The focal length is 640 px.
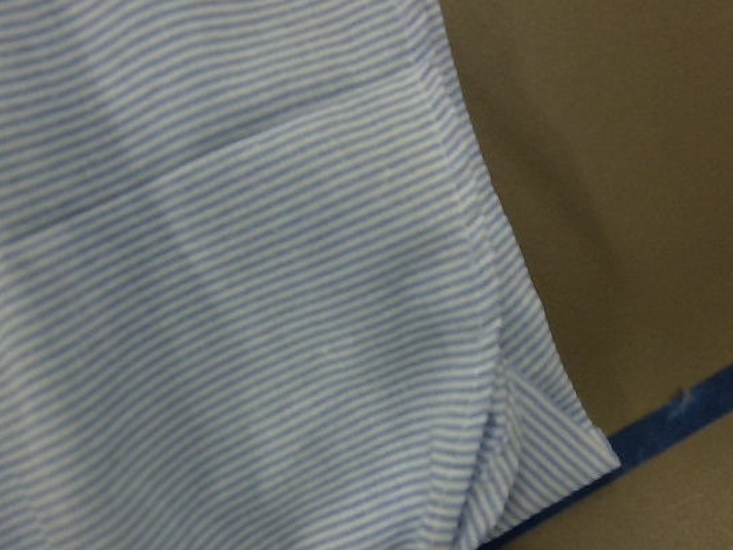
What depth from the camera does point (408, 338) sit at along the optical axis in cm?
14.9

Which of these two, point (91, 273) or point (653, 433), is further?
point (653, 433)

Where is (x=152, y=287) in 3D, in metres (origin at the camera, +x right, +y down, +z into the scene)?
(-0.047, 0.003, 0.139)

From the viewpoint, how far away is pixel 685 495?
16.0 cm

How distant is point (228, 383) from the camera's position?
0.14m

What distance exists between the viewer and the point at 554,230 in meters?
0.16

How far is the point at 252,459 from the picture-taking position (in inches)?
5.61

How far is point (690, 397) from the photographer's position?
6.29 inches

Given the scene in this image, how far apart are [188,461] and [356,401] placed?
39mm

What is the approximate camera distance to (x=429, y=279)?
14.9 cm

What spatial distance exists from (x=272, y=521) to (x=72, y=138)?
95 mm

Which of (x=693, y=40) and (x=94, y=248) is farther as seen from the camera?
(x=693, y=40)

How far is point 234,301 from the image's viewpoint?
143 mm

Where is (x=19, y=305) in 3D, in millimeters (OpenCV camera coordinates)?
(-72, 6, 130)

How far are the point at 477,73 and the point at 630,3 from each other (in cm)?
4.2

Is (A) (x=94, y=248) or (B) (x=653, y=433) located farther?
(B) (x=653, y=433)

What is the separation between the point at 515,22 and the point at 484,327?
0.08m

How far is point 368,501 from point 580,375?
0.198ft

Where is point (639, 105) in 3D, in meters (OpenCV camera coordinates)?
(0.068, -0.042, 0.159)

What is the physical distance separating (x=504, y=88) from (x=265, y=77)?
2.33 inches

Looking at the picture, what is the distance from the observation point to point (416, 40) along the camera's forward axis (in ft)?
0.50
